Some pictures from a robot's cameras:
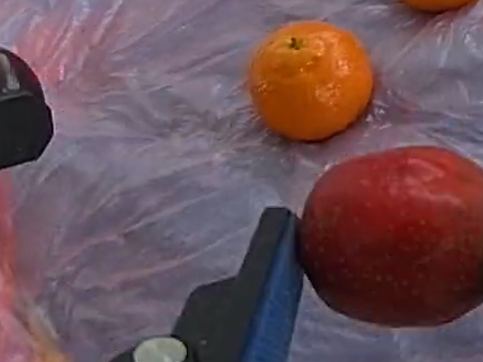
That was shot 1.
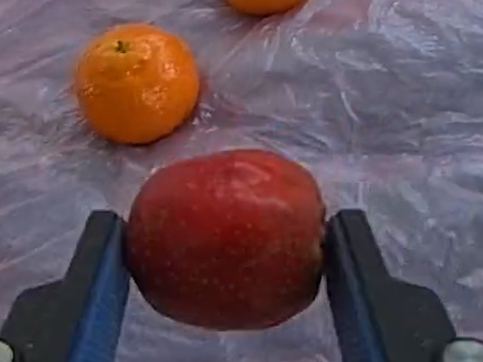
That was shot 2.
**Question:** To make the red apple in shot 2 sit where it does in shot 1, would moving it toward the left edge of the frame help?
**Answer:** no

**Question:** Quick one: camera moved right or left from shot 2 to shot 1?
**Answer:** left

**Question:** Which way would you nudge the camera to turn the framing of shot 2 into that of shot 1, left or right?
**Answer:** left

